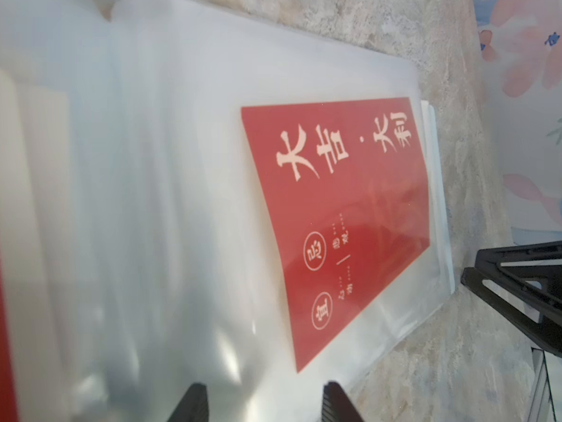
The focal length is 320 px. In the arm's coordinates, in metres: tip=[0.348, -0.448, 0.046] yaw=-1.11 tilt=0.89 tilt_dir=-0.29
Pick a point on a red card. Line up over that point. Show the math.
Red card: at (337, 155)
Spot straight below the gripper: (249, 385)
Offset right in the picture: about 0.049 m
Offset up in the picture: about 0.081 m
Picture right, in the arm's axes = (cos(yaw), sin(yaw)) = (cos(-1.11), sin(-1.11)) = (0.445, -0.896)
Picture up, in the arm's axes = (-sin(yaw), cos(yaw)) = (0.896, 0.445)
Move = offset right * picture right + offset up * picture up = 0.049 * (0.445, -0.896) + 0.081 * (0.896, 0.445) = (0.094, -0.008) m
Target = tip + move = (0.348, -0.448) + (0.094, -0.008) = (0.442, -0.456) m
Length of the move = sqrt(0.094^2 + (-0.008)^2) = 0.094 m
Lined up to begin with (within 0.02 m)? 0.094 >= 0.02, so no
